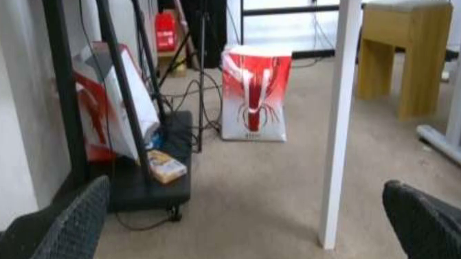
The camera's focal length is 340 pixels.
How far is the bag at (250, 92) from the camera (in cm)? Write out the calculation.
Real size ≈ 26.6 cm
Edges: (223, 92), (285, 94)
Size in the image = √((285 − 223)² + (94 − 92)²) = 62 px
Depth = focal length × real size ÷ size in the image = 340 × 26.6 ÷ 62 = 145.9 cm
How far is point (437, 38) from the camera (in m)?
1.611
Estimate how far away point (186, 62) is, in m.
2.701
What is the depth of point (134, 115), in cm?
99.2
